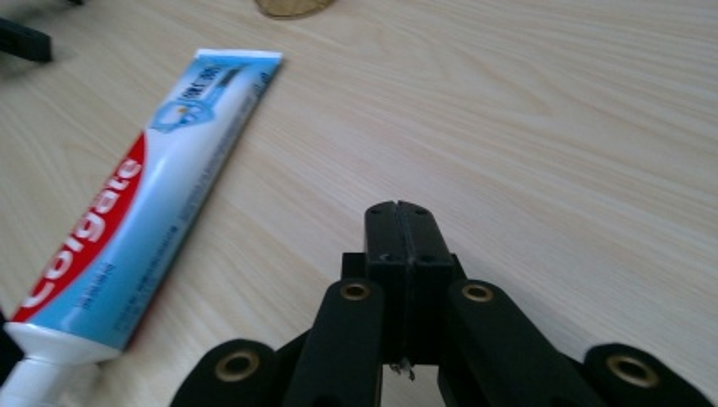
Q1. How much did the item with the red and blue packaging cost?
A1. I can't tell its price from the photo.

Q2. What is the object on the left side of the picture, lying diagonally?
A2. A tube of Colgate toothpaste

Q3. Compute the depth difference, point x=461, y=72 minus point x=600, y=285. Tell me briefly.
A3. By about 69mm.

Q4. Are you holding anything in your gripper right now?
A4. No, my gripper is closed and isn't holding anything.

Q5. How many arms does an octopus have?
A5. An octopus has eight arms.

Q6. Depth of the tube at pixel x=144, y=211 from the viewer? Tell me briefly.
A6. I'd estimate 156mm.

